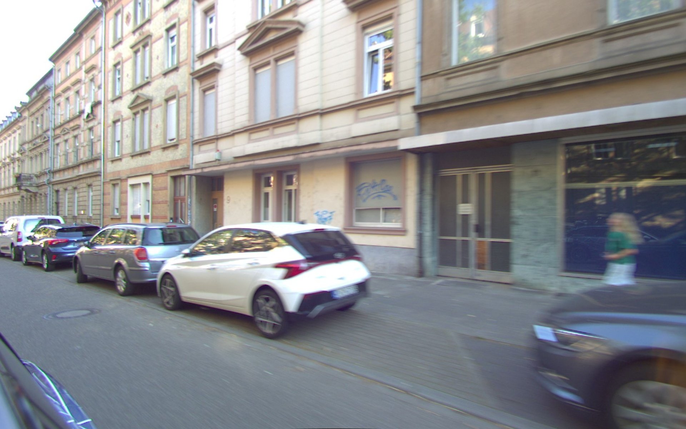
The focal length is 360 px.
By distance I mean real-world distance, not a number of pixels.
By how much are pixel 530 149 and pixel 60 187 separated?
33.8 meters

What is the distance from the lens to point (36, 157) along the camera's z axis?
34.4 metres

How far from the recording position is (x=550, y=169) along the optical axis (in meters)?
7.12

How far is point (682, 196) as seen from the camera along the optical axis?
251 inches

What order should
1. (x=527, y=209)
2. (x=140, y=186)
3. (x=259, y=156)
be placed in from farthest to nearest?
1. (x=140, y=186)
2. (x=259, y=156)
3. (x=527, y=209)

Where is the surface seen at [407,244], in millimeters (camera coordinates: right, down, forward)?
(1775, 778, 9096)

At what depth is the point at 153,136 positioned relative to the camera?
18.5 metres

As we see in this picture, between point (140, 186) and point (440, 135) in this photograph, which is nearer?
point (440, 135)

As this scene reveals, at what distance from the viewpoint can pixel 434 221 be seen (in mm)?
8895

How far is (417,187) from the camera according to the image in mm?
8924

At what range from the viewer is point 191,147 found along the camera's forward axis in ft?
52.1

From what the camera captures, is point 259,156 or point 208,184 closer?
point 259,156

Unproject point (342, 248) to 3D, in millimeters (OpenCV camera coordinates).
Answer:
(75, 481, 5034)

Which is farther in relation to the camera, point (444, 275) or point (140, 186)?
point (140, 186)

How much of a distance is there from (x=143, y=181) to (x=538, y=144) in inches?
729

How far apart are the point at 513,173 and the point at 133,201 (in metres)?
19.8

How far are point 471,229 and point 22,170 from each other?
46778 millimetres

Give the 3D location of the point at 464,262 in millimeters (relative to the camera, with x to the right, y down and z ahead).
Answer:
(3016, 1142, 8485)

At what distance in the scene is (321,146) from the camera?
11.0 metres

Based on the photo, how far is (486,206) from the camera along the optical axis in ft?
26.2

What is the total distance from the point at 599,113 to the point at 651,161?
19.7 ft

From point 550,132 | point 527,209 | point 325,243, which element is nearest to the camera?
point 325,243

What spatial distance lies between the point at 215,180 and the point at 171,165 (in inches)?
98.4
